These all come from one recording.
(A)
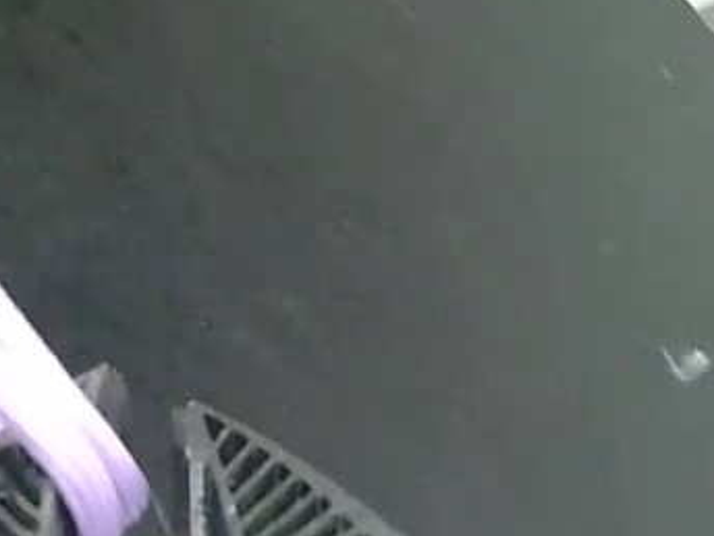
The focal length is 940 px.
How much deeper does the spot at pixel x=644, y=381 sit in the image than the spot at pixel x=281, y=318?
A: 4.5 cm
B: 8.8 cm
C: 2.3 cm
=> B
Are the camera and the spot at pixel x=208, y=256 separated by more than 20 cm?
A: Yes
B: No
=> A
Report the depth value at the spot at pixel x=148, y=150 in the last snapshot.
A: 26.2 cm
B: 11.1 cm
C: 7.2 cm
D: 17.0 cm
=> A
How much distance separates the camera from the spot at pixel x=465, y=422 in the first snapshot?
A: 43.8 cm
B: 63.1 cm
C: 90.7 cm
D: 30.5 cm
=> D
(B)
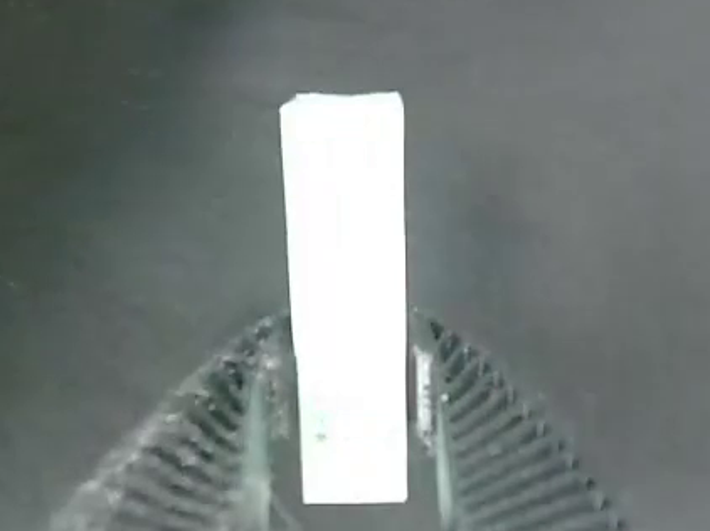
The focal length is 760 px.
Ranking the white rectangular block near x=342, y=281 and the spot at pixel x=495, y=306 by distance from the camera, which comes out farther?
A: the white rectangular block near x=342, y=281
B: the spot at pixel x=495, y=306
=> B
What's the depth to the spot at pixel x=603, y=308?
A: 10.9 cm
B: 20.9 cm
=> B
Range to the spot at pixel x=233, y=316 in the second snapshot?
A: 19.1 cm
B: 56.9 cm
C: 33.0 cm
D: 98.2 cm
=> A
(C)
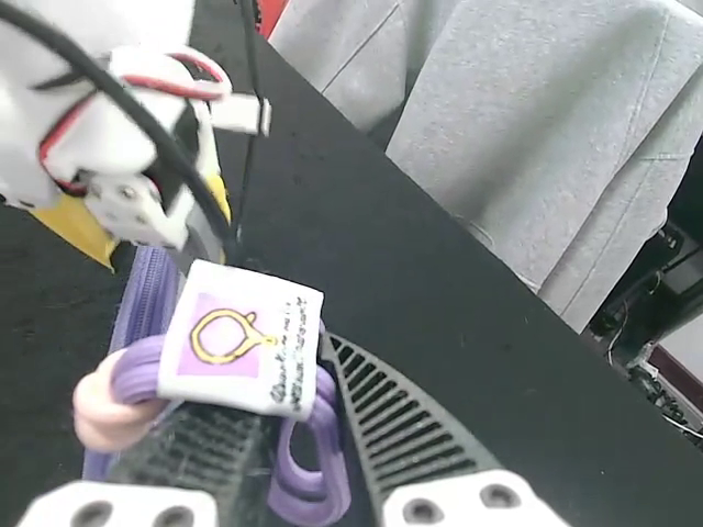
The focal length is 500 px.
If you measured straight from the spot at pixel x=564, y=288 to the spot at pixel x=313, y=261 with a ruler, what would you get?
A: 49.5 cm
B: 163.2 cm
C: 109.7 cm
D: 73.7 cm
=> A
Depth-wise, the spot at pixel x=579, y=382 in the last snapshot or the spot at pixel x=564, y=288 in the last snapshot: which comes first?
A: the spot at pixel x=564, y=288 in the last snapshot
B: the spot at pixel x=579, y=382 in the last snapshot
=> B
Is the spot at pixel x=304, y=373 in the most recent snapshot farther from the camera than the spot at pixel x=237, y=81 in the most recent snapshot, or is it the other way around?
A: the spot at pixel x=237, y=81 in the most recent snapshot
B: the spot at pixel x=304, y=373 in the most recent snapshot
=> A
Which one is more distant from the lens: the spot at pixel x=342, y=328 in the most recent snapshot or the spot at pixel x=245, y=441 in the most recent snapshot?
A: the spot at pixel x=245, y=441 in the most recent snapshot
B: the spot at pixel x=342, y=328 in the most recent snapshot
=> B
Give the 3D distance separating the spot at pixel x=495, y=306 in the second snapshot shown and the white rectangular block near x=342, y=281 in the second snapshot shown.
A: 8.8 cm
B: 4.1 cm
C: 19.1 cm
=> A
